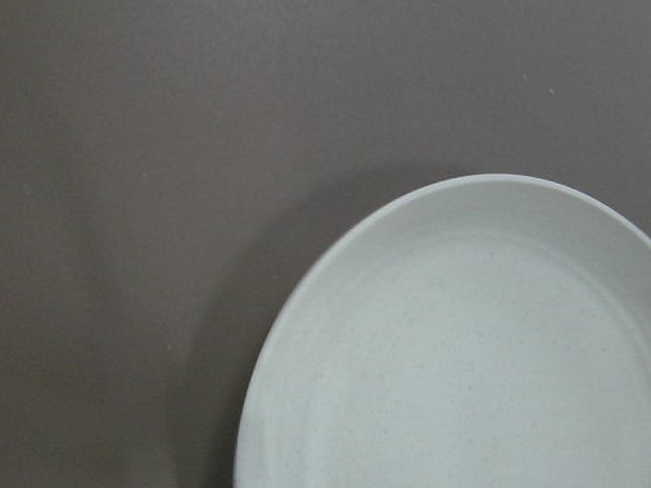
The spot at <550, 394> and the spot at <156, 167>: which one is nearer to the camera?
spot at <156, 167>

